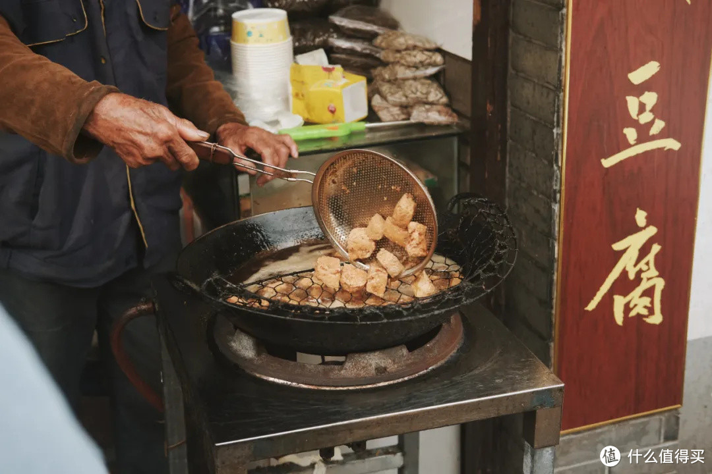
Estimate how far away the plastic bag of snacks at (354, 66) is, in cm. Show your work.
Opposite edges: (329, 54), (375, 68)
Physical size ≈ 19.0 cm
Apparent size = √((375 − 329)² + (68 − 54)²) = 48 px
Focal length ≈ 850 px
Depth = focal length × physical size ÷ apparent size = 850 × 19.0 ÷ 48 = 336.5 cm
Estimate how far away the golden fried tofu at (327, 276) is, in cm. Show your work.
Opposite edges: (329, 256), (329, 290)
Physical size ≈ 7.1 cm
Apparent size = 290 − 256 = 34 px
Depth = focal length × physical size ÷ apparent size = 850 × 7.1 ÷ 34 = 177.5 cm
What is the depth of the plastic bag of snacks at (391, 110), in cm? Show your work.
Opposite edges: (370, 100), (409, 119)
Physical size ≈ 15.3 cm
Apparent size = √((409 − 370)² + (119 − 100)²) = 43 px
Depth = focal length × physical size ÷ apparent size = 850 × 15.3 ÷ 43 = 302.4 cm
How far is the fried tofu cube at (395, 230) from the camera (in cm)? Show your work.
Opposite edges: (384, 223), (406, 242)
Physical size ≈ 6.2 cm
Apparent size = √((406 − 384)² + (242 − 223)²) = 29 px
Depth = focal length × physical size ÷ apparent size = 850 × 6.2 ÷ 29 = 181.7 cm
